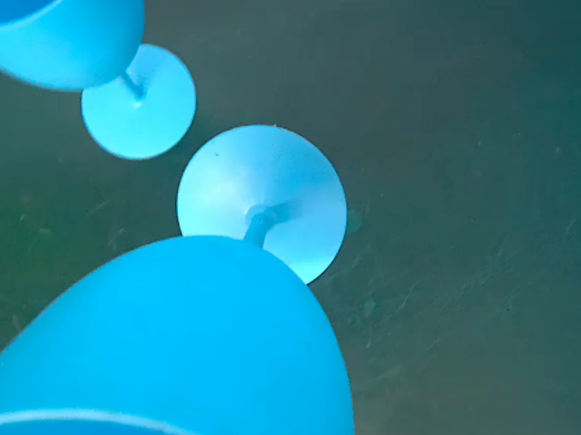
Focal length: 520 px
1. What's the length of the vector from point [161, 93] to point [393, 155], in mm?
Approximately 162 mm.
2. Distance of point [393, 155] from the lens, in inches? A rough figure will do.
Approximately 14 in.
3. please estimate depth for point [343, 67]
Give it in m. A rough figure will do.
Approximately 0.36 m.
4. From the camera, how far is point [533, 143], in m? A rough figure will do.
Approximately 0.35 m.
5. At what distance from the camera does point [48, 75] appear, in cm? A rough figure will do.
Approximately 24 cm.
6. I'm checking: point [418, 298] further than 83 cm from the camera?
No.
